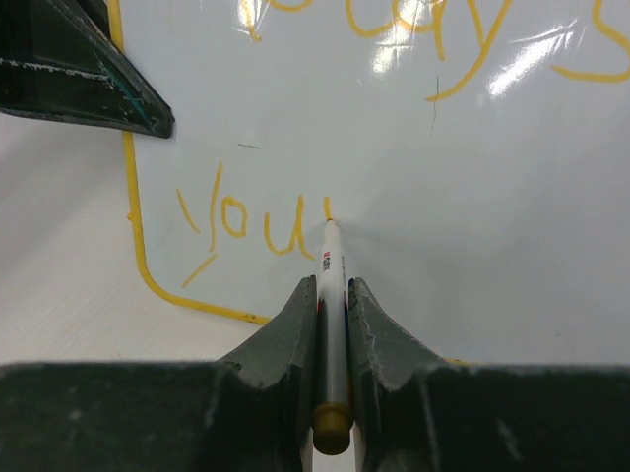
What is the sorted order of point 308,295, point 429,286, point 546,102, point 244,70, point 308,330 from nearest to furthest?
point 308,330 < point 308,295 < point 546,102 < point 244,70 < point 429,286

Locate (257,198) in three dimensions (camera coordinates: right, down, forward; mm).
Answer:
(-30, -20, 228)

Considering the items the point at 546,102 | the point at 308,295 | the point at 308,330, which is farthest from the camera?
the point at 546,102

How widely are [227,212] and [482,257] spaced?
137mm

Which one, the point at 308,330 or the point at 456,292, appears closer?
the point at 308,330

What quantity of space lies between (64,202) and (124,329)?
0.123m

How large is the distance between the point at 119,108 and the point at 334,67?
0.360 ft

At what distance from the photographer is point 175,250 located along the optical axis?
0.257m

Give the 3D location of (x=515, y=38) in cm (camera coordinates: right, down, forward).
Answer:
(8.1, -7.9, 16.6)

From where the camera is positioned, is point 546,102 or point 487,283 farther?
point 487,283

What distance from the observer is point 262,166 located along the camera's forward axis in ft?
0.722

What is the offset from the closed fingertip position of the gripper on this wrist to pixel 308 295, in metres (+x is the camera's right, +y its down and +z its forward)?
(-0.008, 0.000, -0.027)

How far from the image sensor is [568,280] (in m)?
0.201

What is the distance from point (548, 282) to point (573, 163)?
2.39 inches

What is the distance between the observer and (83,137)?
1.210ft

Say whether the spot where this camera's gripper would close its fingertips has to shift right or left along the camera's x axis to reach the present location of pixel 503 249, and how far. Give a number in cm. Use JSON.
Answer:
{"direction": "right", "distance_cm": 8.6}

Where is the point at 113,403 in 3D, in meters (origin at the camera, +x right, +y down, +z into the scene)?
(-0.015, 0.013, 0.033)

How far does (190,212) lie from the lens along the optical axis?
243mm

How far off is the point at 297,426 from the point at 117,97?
19.9 cm

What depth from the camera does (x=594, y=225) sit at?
18.7 cm

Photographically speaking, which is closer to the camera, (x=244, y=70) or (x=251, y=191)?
(x=244, y=70)

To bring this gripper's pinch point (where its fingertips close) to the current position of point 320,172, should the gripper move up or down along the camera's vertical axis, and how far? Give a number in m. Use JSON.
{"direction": "up", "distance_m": 0.049}

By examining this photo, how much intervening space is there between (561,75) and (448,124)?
0.048 metres

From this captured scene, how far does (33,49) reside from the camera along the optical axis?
20.1 cm

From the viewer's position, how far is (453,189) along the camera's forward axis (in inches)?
7.80

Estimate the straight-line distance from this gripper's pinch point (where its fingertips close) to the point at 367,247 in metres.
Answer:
0.078

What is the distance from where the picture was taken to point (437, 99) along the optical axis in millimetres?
184
